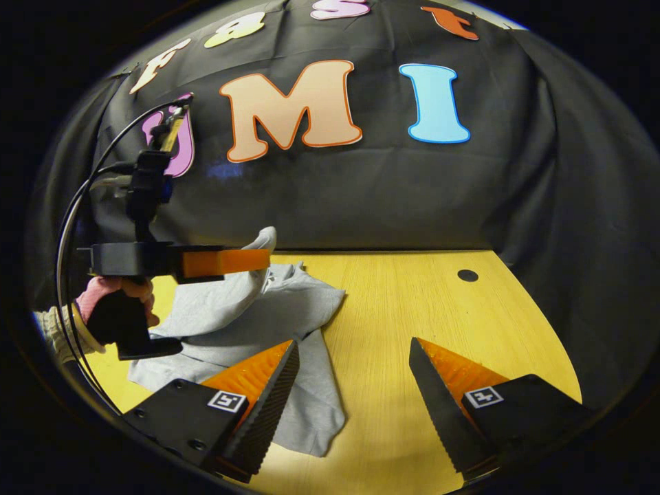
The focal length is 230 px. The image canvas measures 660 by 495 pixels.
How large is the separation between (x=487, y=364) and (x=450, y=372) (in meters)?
0.267

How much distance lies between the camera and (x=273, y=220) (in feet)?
2.027

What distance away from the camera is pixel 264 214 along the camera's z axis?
0.612 metres

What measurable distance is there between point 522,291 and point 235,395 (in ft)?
1.837

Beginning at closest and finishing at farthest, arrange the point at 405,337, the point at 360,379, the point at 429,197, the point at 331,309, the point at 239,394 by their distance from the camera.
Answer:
the point at 239,394, the point at 360,379, the point at 405,337, the point at 331,309, the point at 429,197

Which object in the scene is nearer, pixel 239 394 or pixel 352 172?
pixel 239 394

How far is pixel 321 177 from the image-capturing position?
539mm

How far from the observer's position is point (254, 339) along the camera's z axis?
13.36 inches

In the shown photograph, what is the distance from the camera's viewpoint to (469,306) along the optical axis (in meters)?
0.359

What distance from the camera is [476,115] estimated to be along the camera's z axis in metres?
0.374

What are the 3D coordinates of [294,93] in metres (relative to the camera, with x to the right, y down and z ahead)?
(-0.106, -0.450, 0.430)

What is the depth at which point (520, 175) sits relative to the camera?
16.16 inches

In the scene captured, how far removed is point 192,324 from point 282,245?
0.380m

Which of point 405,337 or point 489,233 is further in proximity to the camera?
point 489,233

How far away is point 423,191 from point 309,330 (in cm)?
45.0

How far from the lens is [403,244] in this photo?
58.5 centimetres

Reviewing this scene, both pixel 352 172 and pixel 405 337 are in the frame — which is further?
pixel 352 172

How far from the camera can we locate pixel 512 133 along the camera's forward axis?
362 millimetres

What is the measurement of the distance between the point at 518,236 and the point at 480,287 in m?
0.283

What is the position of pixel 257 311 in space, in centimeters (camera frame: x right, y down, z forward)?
(-14.8, 14.2, 40.7)

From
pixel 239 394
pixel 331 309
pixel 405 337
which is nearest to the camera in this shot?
pixel 239 394

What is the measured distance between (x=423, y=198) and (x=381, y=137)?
207 millimetres

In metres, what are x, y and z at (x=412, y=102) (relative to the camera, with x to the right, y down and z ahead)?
(0.191, -0.415, 0.405)
